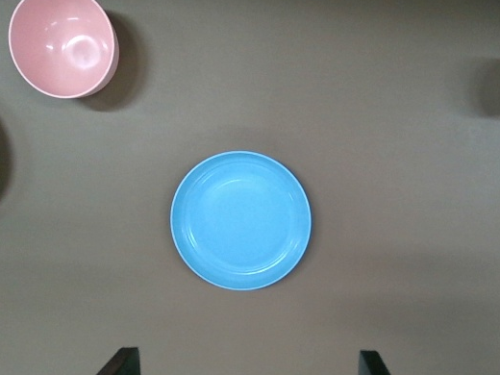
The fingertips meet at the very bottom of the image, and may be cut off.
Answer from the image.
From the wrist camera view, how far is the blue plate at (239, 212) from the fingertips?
0.386 m
